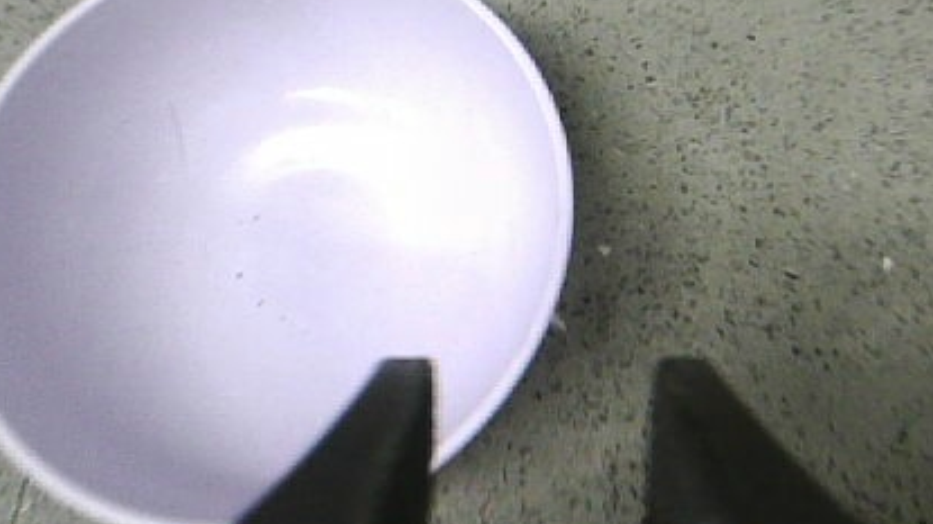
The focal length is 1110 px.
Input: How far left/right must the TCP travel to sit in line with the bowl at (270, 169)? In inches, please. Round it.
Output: Left 3 inches.
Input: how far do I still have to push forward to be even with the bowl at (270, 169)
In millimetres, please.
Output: 169 millimetres.
